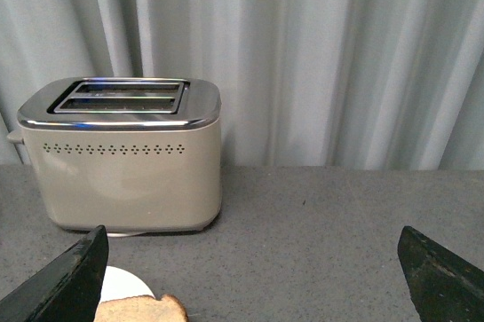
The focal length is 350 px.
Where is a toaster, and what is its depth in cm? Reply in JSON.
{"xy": [124, 149], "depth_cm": 41.5}
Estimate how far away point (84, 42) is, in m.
0.569
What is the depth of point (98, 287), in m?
0.092
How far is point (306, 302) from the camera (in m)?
0.404
